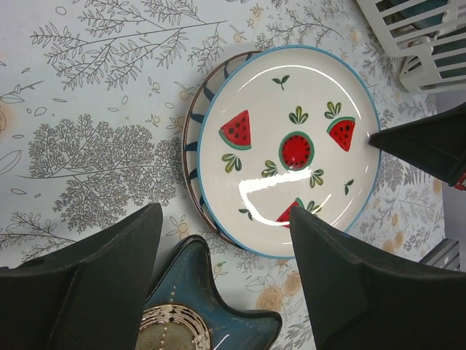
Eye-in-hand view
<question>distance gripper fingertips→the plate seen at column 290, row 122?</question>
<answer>~6.4 in</answer>
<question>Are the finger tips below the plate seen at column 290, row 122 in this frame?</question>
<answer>yes</answer>
